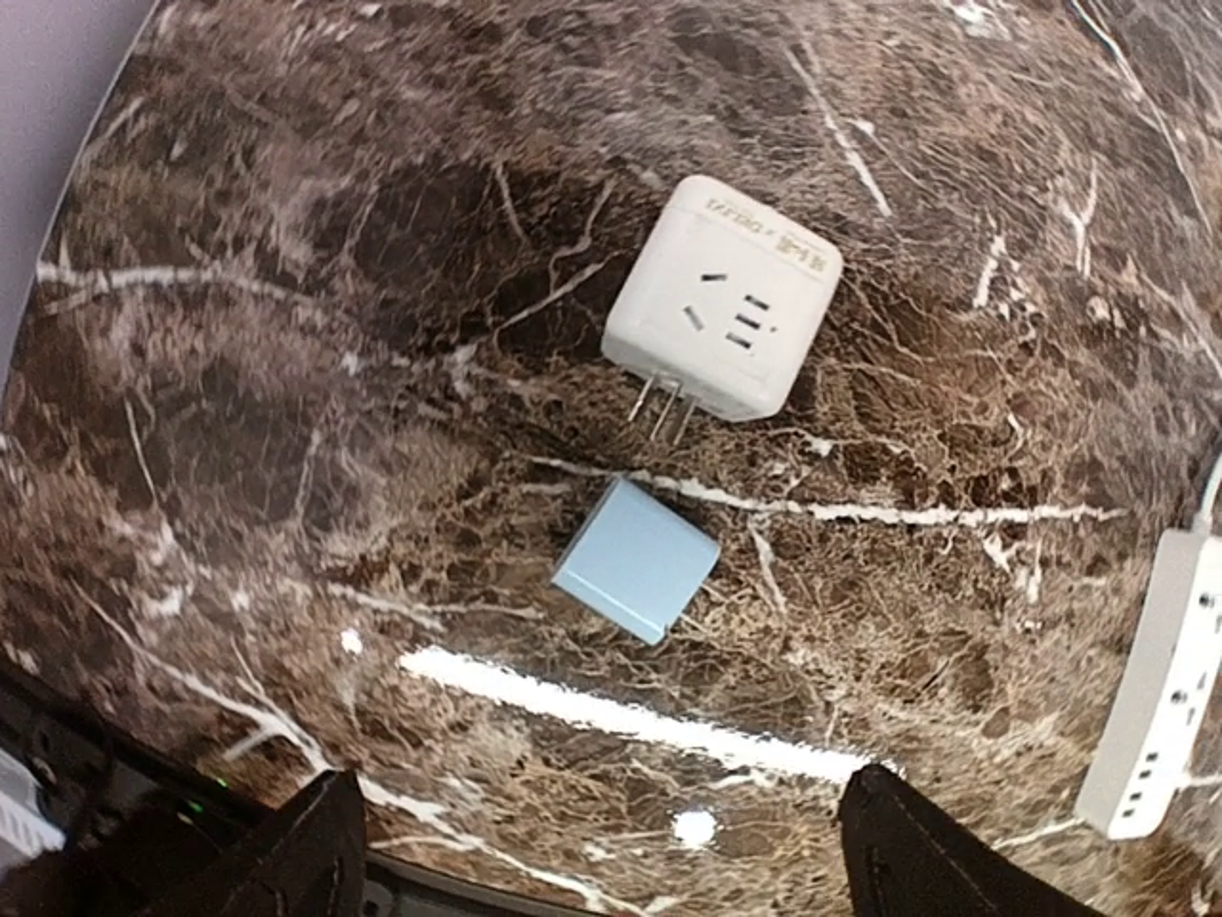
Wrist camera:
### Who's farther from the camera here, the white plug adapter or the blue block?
the blue block

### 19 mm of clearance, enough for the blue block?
no

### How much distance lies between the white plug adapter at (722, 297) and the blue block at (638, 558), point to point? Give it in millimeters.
86 mm

